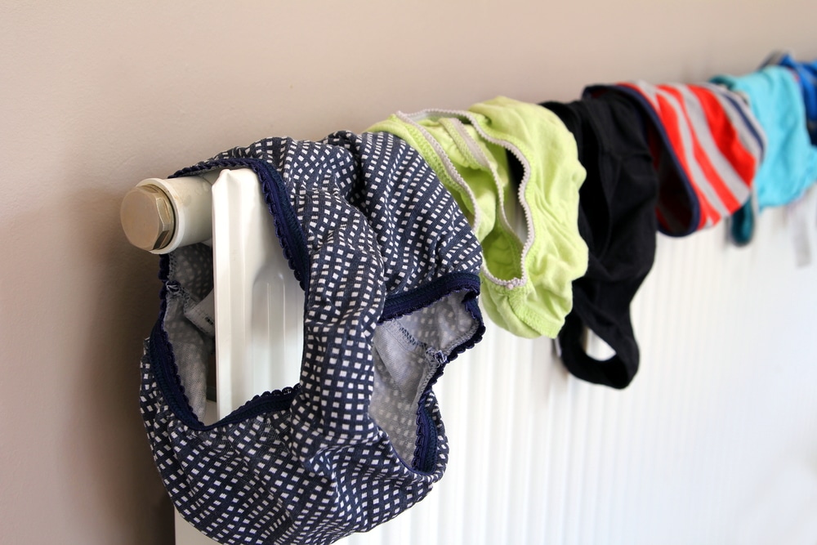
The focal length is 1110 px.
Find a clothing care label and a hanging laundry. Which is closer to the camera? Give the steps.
Clothing care label: pixel (799, 230), depth ≈ 98.6 cm
Hanging laundry: pixel (610, 233), depth ≈ 69.8 cm
Depths: 69.8 < 98.6
Closer to the camera: hanging laundry
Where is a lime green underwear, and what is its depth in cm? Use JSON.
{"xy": [510, 203], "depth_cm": 64.1}
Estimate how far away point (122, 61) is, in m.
0.551
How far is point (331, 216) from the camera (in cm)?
52.4
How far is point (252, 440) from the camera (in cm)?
51.5
